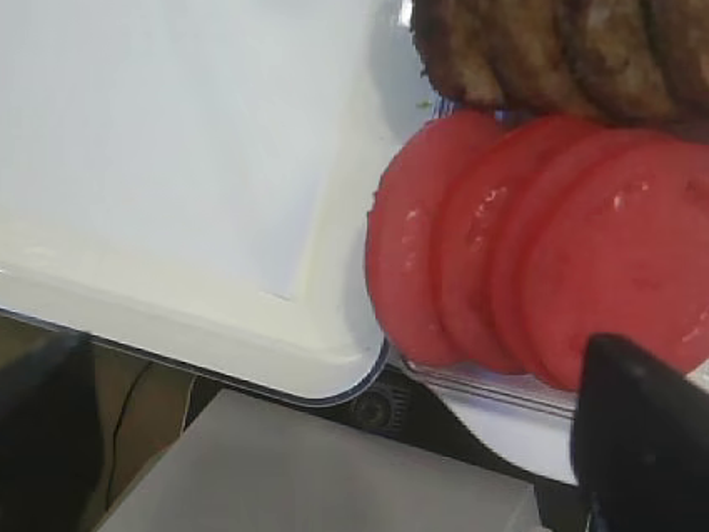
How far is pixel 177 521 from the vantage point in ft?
2.700

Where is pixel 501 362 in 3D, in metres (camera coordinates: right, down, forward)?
(0.045, 0.029, 0.251)

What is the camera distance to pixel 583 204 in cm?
23.2

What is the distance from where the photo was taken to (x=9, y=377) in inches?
3.96

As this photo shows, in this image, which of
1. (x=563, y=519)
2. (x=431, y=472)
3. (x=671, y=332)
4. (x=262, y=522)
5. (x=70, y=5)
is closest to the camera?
(x=671, y=332)

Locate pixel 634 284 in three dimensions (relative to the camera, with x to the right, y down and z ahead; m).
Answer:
(0.084, 0.005, 0.246)

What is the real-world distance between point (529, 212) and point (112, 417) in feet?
3.640

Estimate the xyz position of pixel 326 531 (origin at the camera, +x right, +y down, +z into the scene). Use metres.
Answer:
(-0.029, 0.267, 0.838)

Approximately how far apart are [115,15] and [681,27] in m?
0.222

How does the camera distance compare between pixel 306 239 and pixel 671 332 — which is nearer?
pixel 671 332

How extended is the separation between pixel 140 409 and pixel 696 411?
1193 mm

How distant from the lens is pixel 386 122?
30.2 centimetres

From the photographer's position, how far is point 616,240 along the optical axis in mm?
239

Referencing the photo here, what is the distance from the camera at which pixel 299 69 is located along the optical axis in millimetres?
311

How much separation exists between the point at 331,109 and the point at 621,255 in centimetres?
12.3

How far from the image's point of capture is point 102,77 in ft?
1.098

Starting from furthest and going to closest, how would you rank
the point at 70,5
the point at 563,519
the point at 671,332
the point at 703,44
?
the point at 563,519 > the point at 70,5 > the point at 671,332 > the point at 703,44

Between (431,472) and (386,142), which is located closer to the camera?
(386,142)

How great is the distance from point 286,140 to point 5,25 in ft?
0.460

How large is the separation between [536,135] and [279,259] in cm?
12.0

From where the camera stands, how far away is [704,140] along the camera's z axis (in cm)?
24.6

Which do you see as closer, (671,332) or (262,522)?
(671,332)

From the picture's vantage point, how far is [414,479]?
3.048 ft
